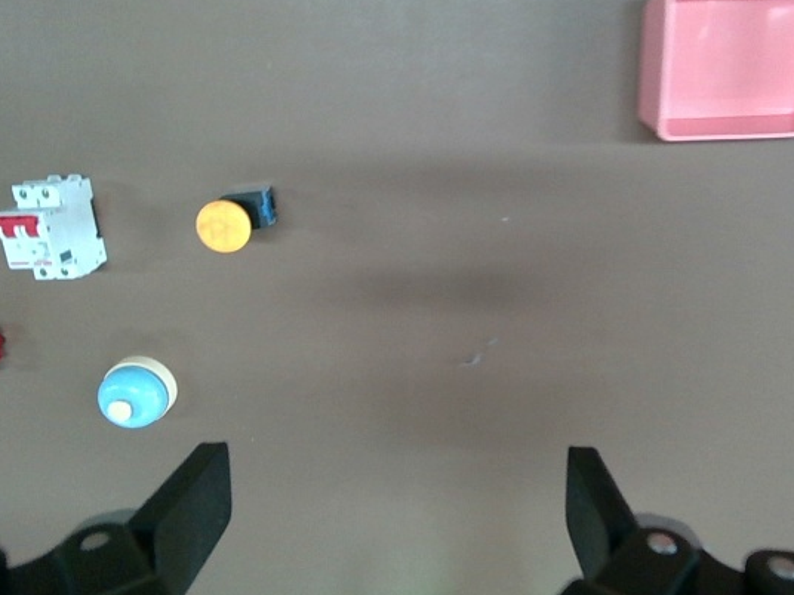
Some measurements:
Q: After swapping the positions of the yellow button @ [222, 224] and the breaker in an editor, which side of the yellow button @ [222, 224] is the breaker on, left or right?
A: Right.
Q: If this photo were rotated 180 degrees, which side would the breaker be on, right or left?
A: Right.
